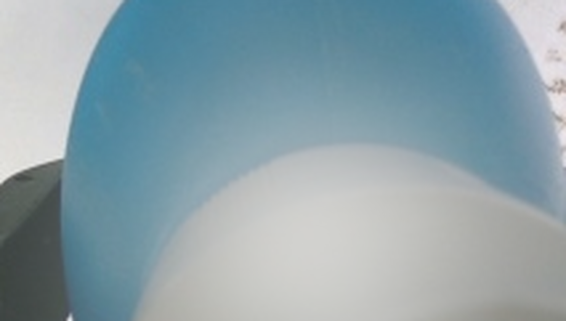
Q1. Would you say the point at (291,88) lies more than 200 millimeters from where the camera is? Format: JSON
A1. {"estimate": false}

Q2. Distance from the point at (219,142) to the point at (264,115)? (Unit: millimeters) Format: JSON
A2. {"estimate_mm": 7}

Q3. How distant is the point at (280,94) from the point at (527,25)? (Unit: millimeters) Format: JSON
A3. {"estimate_mm": 175}

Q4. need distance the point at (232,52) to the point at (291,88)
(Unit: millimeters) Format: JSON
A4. {"estimate_mm": 9}

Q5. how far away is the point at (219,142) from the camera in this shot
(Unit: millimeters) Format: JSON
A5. {"estimate_mm": 74}

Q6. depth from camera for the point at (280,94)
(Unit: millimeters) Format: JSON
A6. {"estimate_mm": 76}

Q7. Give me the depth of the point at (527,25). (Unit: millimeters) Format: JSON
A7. {"estimate_mm": 220}

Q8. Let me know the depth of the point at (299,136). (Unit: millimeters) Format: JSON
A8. {"estimate_mm": 75}

